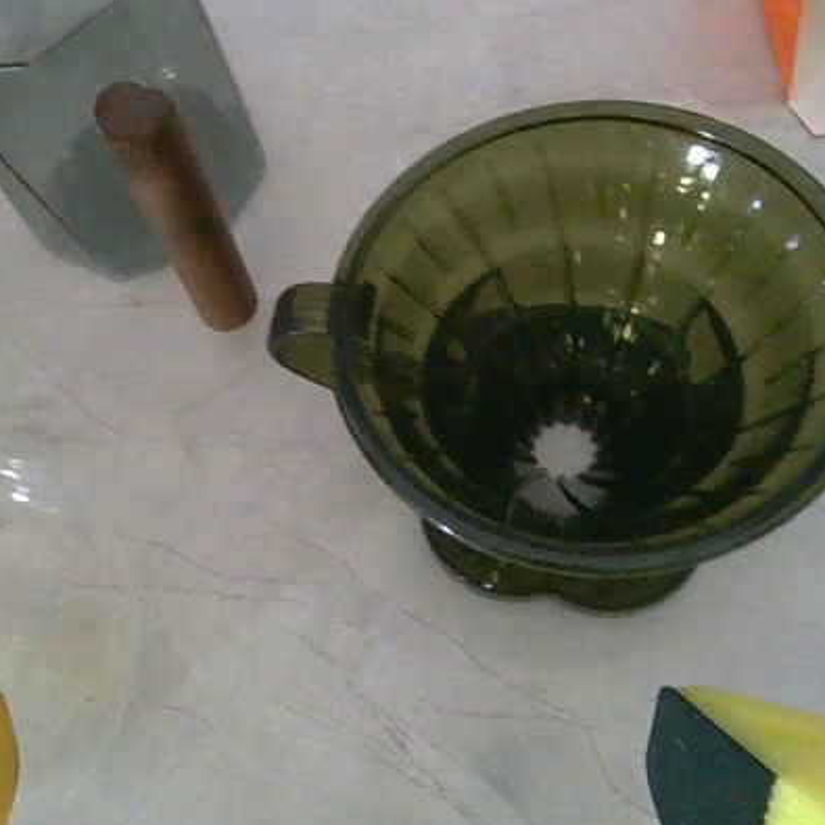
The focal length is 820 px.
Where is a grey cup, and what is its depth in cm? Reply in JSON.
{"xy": [69, 95], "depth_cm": 21.9}
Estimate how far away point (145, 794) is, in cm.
22.6
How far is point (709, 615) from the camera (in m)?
0.212
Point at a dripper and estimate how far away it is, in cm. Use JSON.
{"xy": [790, 335], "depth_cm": 16.7}
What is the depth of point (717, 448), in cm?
18.4
